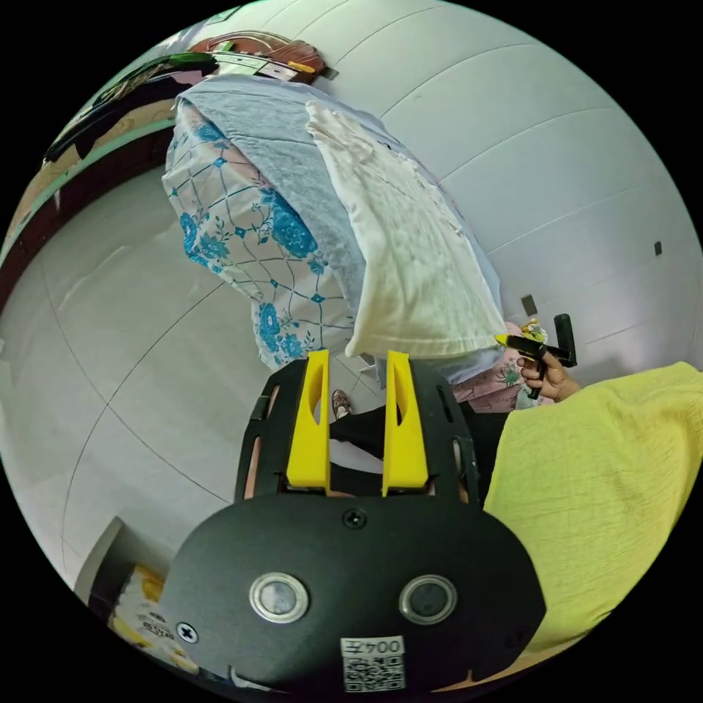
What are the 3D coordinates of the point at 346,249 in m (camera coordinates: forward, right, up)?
(0.231, -0.009, 0.131)

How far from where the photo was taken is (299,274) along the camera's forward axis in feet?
0.915

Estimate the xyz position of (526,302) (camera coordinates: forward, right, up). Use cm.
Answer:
(150.2, 164.1, 51.8)

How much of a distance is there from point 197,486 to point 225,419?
1.349 feet

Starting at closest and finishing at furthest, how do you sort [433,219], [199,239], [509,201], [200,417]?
[199,239], [433,219], [200,417], [509,201]

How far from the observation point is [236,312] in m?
1.066

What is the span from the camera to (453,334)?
35.8 cm

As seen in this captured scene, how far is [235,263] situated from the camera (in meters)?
0.286

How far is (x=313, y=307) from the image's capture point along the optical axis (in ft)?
1.005

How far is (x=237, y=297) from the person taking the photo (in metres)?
1.072

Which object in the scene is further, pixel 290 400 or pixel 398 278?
pixel 398 278

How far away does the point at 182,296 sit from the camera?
35.04 inches

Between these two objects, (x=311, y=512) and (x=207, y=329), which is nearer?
(x=311, y=512)

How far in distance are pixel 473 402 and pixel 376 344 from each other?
1.880m

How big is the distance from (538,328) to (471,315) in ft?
4.739

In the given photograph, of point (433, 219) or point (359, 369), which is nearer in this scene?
point (433, 219)

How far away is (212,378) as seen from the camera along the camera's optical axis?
93.8 centimetres

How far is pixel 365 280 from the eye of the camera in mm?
238

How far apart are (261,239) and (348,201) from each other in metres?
0.141

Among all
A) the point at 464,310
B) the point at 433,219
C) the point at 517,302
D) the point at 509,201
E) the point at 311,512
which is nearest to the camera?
the point at 311,512

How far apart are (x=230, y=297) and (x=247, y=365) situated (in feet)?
1.346

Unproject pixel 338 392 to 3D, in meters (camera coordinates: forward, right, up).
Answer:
(1.345, -0.096, -0.230)

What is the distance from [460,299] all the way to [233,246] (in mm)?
479
